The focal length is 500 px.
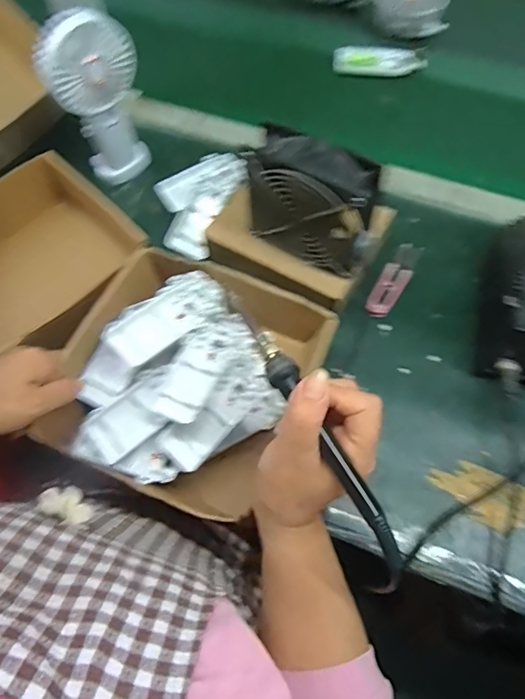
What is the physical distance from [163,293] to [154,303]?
0.014 metres

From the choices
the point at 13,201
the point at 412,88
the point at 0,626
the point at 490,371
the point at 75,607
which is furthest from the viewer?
the point at 412,88

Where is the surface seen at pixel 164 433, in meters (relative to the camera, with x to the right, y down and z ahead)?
(-0.086, 0.074, 0.439)

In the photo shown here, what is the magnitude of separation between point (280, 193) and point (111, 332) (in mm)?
194

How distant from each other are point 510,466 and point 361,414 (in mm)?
251

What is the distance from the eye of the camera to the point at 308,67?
27.44 inches

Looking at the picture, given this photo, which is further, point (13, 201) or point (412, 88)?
point (412, 88)

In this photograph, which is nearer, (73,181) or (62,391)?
(62,391)

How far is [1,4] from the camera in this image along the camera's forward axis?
61.4 cm

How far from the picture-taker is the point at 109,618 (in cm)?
27.7

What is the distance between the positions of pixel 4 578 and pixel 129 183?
48.1cm

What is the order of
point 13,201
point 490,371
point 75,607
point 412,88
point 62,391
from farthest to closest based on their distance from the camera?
point 412,88 > point 13,201 > point 490,371 > point 62,391 > point 75,607

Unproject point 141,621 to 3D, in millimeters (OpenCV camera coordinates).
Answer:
(-68, 153, 282)

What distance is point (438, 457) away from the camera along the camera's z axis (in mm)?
478

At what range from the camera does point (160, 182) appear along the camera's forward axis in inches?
23.09

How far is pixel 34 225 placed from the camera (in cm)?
59.1

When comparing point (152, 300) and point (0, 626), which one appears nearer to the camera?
point (0, 626)

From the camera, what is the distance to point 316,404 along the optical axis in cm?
30.3

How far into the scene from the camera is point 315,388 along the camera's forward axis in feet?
1.004

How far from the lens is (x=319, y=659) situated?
1.162 feet

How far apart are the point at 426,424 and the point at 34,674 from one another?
1.251ft

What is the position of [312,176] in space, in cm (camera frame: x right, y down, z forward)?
(4.1, -14.1, 41.0)

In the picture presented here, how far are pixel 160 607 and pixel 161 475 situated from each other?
144 millimetres
